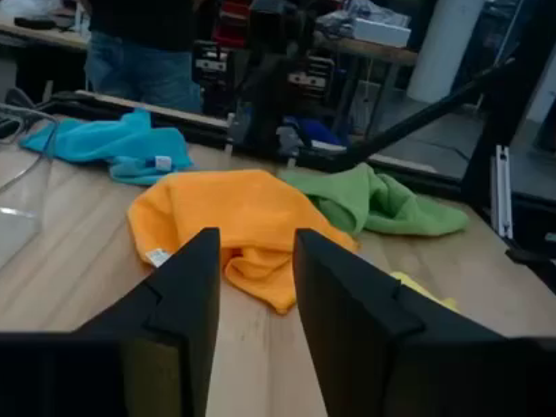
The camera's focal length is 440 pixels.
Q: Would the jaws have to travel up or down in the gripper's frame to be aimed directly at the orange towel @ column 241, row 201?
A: Down
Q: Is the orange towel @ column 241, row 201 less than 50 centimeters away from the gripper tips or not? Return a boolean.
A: True
